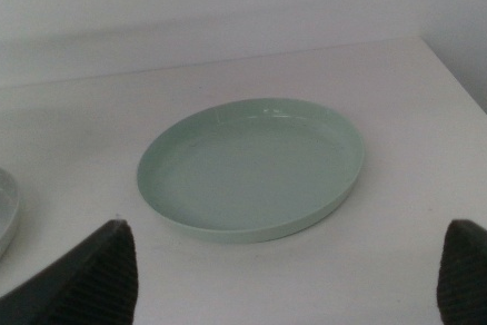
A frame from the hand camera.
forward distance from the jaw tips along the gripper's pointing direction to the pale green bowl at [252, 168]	28.7 cm.
